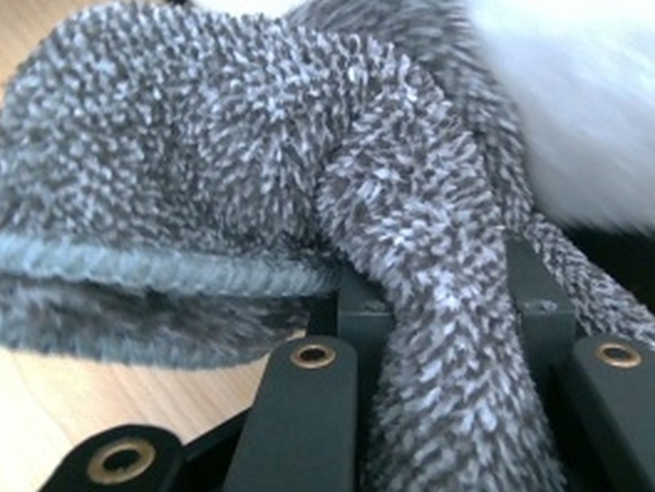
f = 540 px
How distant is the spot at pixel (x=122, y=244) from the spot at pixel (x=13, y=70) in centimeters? 16.4 cm
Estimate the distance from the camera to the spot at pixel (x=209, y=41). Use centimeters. 8.9 cm
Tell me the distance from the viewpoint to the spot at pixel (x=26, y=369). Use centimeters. 17.4 cm
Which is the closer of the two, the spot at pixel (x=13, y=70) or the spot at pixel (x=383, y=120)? the spot at pixel (x=383, y=120)
